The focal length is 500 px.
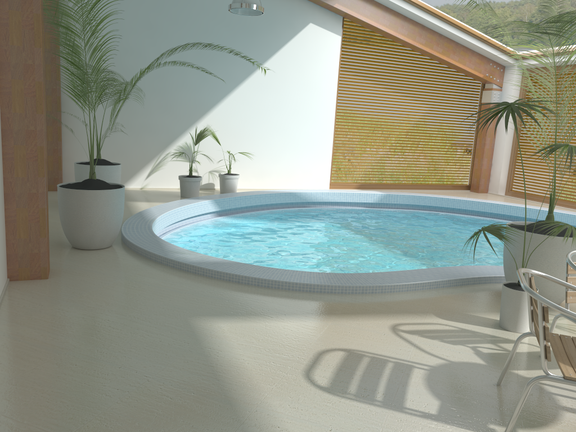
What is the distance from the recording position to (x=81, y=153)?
29.5 feet

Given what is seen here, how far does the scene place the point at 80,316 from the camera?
3.48 m

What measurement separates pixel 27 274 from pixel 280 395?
104 inches

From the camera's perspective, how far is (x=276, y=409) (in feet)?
8.24

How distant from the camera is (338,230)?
813cm

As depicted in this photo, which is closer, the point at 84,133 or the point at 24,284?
the point at 24,284

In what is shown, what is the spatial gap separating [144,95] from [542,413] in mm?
8372

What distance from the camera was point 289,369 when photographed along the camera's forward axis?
292 centimetres

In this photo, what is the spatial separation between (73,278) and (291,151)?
6865 millimetres

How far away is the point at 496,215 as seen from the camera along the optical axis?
1025cm

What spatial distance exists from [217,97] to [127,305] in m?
6.70

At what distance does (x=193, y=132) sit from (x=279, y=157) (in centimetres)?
187

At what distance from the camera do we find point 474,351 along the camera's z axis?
131 inches

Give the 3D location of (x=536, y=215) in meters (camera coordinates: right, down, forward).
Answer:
(4.85, -0.02, 9.72)

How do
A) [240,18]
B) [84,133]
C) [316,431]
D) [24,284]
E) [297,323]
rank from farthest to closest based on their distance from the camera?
[240,18]
[84,133]
[24,284]
[297,323]
[316,431]

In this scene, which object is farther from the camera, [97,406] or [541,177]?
[541,177]

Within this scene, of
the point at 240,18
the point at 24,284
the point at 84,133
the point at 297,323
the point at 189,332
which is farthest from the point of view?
the point at 240,18

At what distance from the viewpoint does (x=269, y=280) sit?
432 centimetres

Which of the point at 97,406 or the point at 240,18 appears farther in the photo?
the point at 240,18

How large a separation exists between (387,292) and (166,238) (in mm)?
3589

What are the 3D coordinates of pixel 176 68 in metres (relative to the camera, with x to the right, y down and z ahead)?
(-2.08, -2.77, 9.35)

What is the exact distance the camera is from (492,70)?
1179cm

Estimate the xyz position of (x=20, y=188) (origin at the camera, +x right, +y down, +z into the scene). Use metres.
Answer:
(-2.14, -0.22, 3.99)
